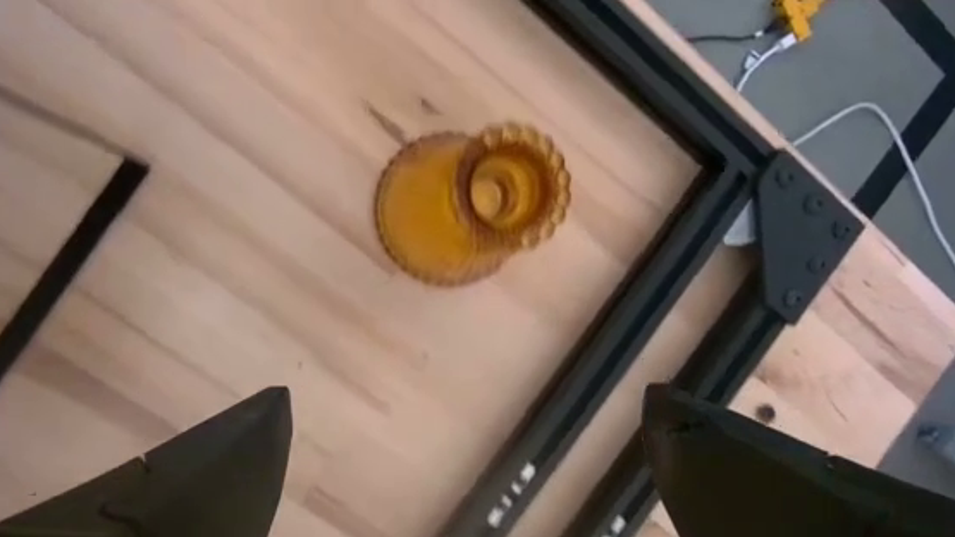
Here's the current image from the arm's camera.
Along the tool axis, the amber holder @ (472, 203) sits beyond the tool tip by 79 millimeters.
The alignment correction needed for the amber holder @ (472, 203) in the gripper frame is 6 millimeters right and 26 millimeters up.
